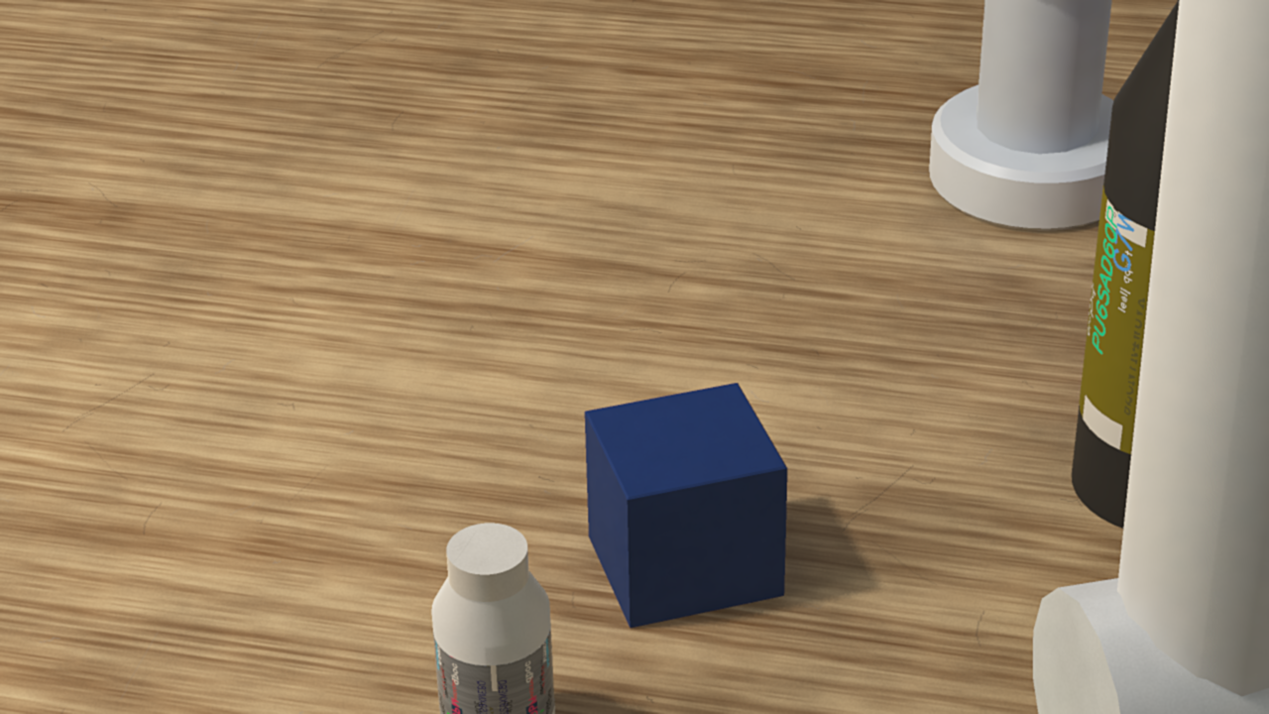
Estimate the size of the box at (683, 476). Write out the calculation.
True size ≈ 9.1 cm
Endpoints: (668, 396), (708, 611)
Apparent size = √((708 - 668)² + (611 - 396)²) = 219 px
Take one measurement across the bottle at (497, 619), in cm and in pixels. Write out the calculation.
True size ≈ 4.3 cm
Endpoints: (432, 622), (549, 617)
Apparent size = √((549 - 432)² + (622 - 617)²) = 117 px
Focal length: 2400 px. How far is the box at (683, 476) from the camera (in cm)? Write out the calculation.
Distance from the camera = focal length · true size / apparent size = 2400 · 9.1 / 219 = 99.7 cm
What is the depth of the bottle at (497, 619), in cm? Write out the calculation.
Distance from the camera = focal length · true size / apparent size = 2400 · 4.3 / 117 = 88.2 cm
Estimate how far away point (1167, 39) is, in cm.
93.3
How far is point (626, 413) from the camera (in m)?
0.997
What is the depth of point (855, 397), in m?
1.121
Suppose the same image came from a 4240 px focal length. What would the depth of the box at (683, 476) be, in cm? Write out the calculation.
Distance from the camera = focal length · true size / apparent size = 4240 · 9.1 / 219 = 176.2 cm
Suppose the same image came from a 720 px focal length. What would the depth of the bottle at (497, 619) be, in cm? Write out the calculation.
Distance from the camera = focal length · true size / apparent size = 720 · 4.3 / 117 = 26.5 cm
